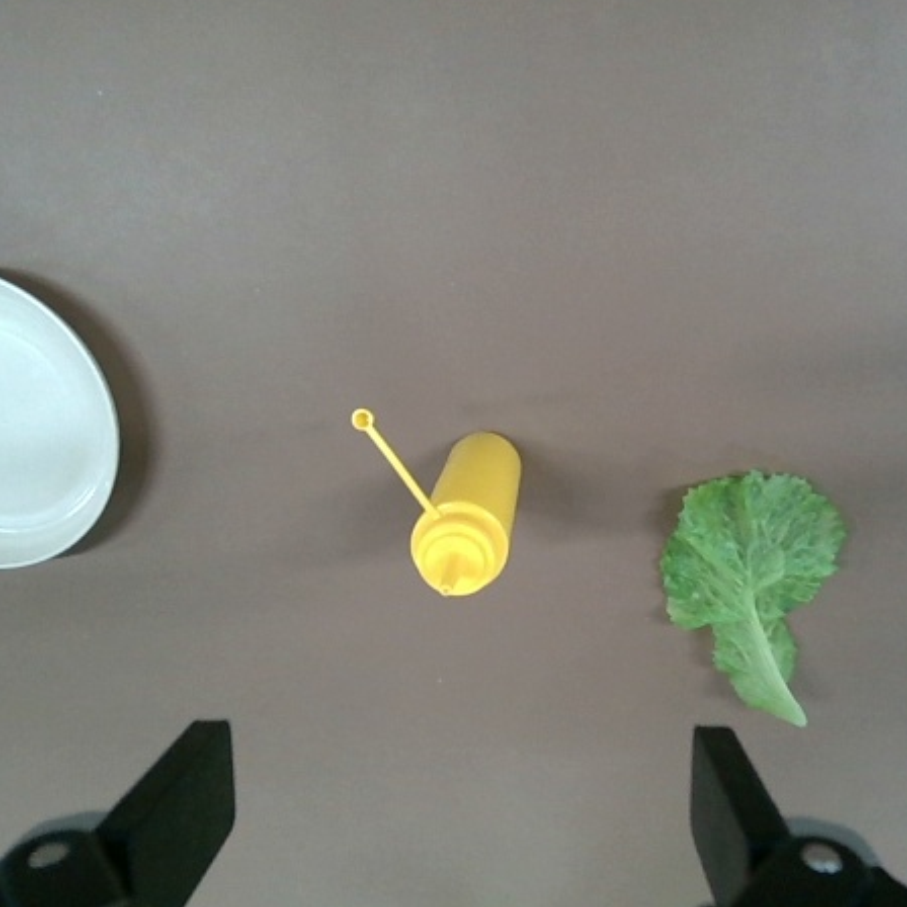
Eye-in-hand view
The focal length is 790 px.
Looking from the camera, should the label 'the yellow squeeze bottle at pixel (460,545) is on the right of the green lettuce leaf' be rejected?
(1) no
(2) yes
(2) yes
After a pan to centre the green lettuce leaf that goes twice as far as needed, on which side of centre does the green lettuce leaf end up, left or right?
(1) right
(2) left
(2) left
